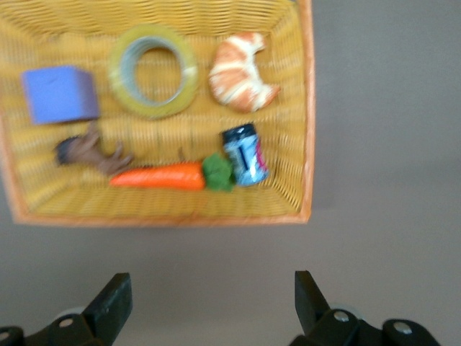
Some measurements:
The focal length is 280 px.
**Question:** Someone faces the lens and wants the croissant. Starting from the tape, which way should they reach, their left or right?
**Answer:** left

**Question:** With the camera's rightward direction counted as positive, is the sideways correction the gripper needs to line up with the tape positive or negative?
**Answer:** negative

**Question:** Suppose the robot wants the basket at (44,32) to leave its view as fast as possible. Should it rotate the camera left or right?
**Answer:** right

